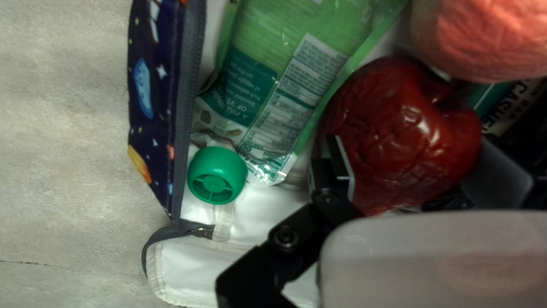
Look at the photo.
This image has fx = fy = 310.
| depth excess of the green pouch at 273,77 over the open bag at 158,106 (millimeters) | 33 |
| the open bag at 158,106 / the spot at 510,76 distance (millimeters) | 130 |
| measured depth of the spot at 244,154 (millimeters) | 175 |
